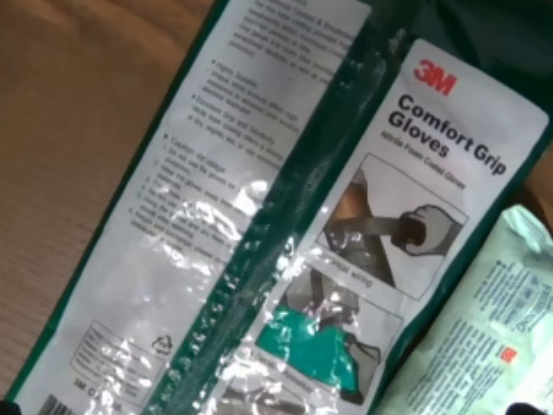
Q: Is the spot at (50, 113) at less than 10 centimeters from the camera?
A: No
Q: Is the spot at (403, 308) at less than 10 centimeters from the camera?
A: No
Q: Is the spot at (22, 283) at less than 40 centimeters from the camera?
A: Yes
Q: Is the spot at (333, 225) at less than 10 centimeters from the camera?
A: No
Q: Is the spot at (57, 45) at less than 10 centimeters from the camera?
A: No
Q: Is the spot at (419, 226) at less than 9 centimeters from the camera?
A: No
